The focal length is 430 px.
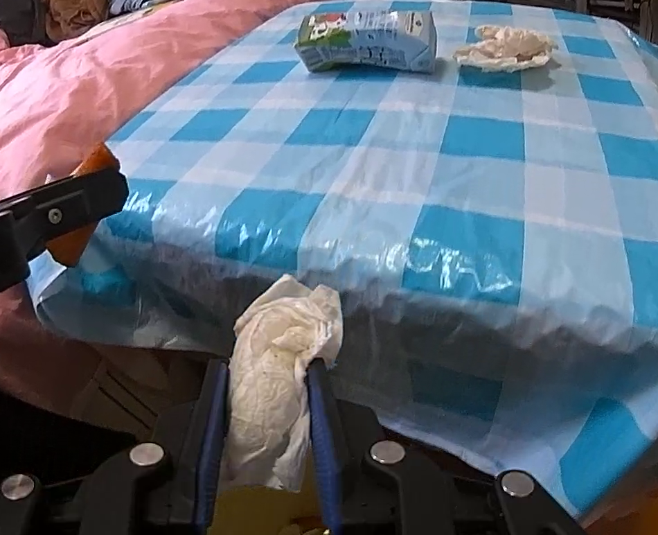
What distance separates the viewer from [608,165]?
0.731 feet

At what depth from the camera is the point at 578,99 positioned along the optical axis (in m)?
0.283

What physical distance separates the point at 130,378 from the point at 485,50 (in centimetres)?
50.0

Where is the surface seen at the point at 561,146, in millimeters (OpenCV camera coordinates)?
(155, -78, 243)

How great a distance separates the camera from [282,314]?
0.121 metres

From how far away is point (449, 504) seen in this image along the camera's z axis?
0.207 feet

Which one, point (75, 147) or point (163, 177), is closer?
point (163, 177)

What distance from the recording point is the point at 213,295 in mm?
282

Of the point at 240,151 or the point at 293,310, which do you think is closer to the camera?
the point at 293,310

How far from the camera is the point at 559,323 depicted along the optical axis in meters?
0.168

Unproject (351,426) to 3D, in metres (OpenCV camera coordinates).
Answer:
(0.006, 0.034, 0.088)

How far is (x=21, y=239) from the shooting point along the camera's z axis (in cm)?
9.3

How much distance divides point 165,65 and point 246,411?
0.482 m

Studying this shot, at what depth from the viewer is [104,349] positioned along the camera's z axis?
0.378 m

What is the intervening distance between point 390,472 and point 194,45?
1.846ft

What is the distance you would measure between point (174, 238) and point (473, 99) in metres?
0.244

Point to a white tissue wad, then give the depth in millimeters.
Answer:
(277, 360), 111 millimeters

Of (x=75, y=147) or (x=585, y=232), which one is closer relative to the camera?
(x=585, y=232)
